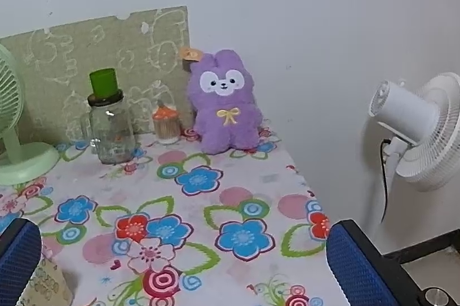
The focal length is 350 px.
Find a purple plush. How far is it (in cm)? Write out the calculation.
Location: (221, 87)
Endpoints: (194, 107), (253, 96)
Size in pixels = sqrt((253 - 194)^2 + (107 - 96)^2) = 60 px
Physical size: about 12.2 cm
Depth = focal length * physical size / size in pixels = 350 * 12.2 / 60 = 71.2 cm
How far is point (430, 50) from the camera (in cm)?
76.3
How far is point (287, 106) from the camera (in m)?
0.81
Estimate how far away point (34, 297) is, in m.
0.29
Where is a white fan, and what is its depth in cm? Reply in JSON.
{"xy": [437, 122], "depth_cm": 61.4}
